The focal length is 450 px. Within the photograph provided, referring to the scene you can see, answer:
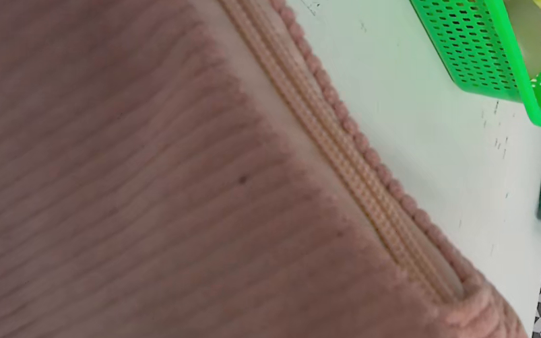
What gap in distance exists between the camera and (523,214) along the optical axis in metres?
0.609

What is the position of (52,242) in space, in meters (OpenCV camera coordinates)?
(-0.039, 0.013, 0.110)

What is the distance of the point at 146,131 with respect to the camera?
97mm

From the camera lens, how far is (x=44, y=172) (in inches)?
4.23

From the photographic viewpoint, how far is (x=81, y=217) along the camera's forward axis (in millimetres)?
106

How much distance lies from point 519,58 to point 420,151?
0.126 metres

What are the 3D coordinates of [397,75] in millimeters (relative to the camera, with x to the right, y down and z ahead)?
(109, -75, 379)

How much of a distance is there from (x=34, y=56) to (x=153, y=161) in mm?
28

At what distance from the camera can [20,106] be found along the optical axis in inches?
4.17

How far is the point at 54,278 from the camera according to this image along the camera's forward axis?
11.2 centimetres

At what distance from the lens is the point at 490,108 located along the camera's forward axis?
50.7 cm

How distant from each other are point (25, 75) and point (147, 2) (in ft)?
0.087

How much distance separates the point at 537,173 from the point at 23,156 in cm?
71.7

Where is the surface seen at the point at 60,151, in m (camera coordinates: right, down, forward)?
(-0.037, -0.004, 0.105)

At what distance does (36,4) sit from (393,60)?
1.029 ft

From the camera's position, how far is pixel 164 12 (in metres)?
0.093

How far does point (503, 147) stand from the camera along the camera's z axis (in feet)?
1.784
